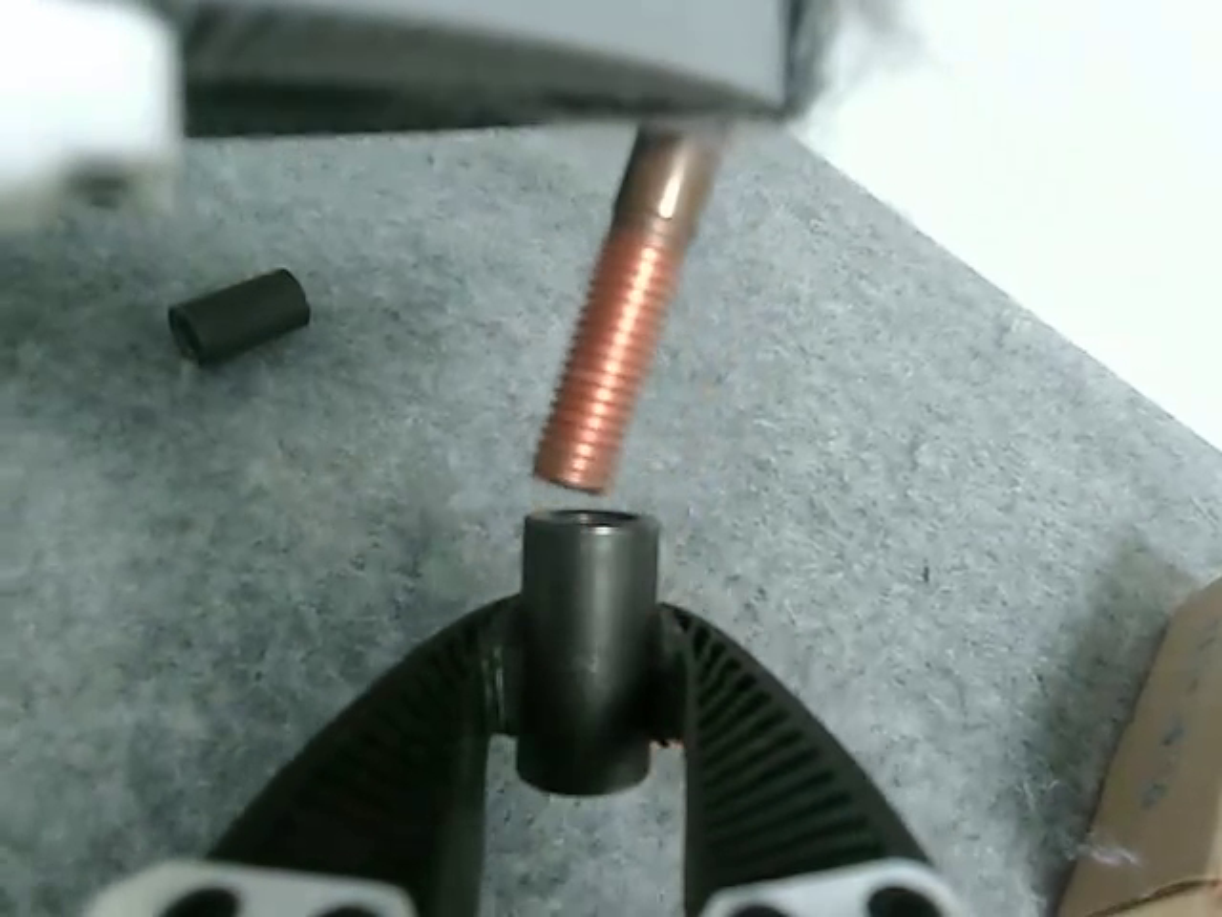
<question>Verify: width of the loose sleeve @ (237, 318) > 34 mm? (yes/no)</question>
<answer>no</answer>
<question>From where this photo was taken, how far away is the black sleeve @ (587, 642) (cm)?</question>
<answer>The black sleeve @ (587, 642) sits about 11.2 cm away.</answer>
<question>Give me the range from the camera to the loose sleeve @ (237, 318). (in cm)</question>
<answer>It's about 23.3 cm away.</answer>
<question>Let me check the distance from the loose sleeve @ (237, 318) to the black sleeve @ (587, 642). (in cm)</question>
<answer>Just about 16.9 cm.</answer>
